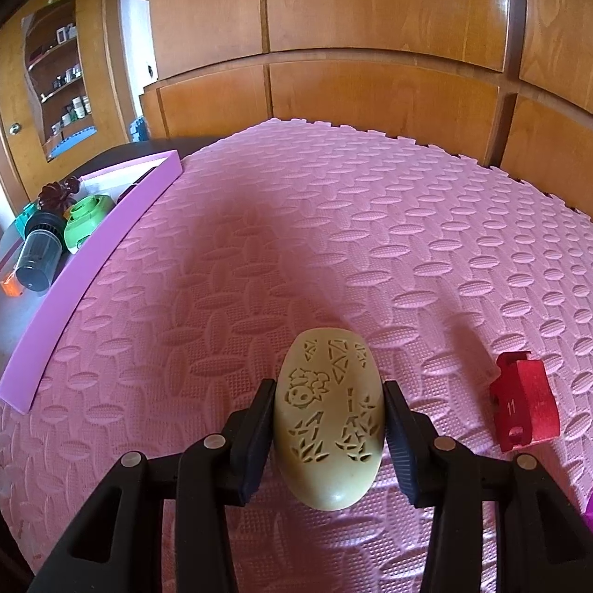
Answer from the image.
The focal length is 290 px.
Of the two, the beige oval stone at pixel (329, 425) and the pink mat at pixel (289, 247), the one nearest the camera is the beige oval stone.
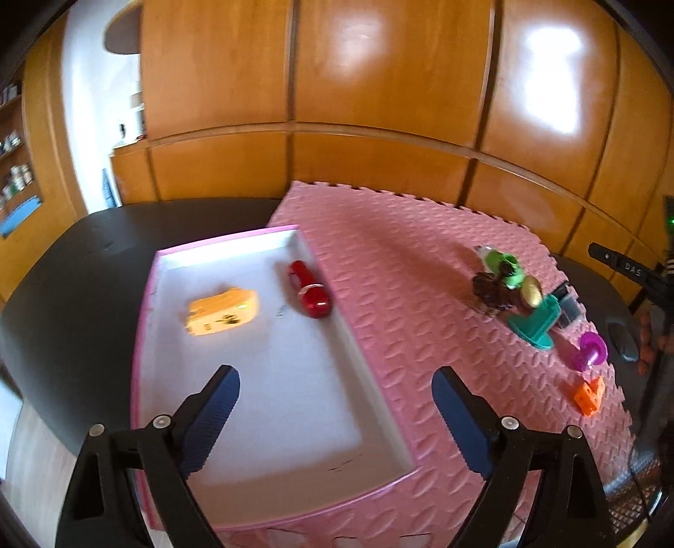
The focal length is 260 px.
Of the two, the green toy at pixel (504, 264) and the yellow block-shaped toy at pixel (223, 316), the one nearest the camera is the yellow block-shaped toy.
